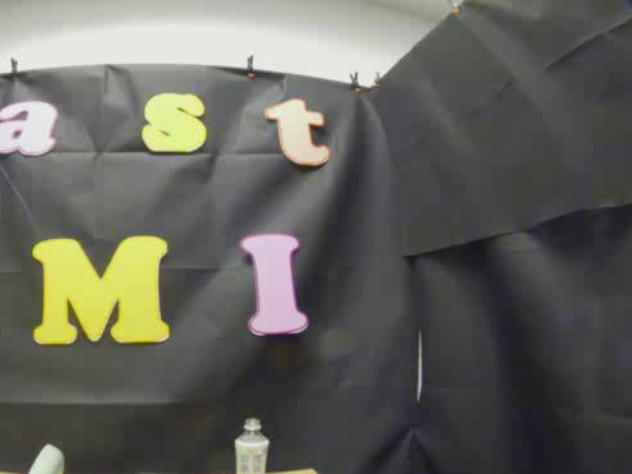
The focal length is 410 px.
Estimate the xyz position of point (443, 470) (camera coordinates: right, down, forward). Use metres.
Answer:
(0.401, 0.654, 0.897)

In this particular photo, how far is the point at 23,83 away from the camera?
3.274ft

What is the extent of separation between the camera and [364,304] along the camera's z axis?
3.729 feet

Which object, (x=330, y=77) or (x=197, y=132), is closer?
(x=197, y=132)

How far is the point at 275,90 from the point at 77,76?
2.097ft

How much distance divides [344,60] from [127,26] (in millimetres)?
807

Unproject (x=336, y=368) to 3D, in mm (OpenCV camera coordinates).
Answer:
(66, 391, 1049)

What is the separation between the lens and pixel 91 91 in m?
1.07

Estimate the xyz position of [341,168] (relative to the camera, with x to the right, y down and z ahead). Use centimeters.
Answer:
(8.9, -24.3, 125.7)

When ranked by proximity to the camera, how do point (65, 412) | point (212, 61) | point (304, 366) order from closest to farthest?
point (65, 412) → point (304, 366) → point (212, 61)

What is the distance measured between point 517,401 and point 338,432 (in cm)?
50.0

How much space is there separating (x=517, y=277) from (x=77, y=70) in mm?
1395

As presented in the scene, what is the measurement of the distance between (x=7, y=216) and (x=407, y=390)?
1.24m

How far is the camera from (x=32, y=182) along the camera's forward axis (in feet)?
3.00

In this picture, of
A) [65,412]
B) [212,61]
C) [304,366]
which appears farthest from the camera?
[212,61]

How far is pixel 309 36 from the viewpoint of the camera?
1.49m

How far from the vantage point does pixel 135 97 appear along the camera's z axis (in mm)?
1121

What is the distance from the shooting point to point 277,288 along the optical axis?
1.06 m

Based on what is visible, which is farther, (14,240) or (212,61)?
(212,61)

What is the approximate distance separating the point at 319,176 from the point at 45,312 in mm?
880

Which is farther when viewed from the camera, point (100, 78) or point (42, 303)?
point (100, 78)

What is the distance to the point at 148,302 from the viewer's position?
0.94 meters

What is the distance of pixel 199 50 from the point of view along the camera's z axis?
1281 mm
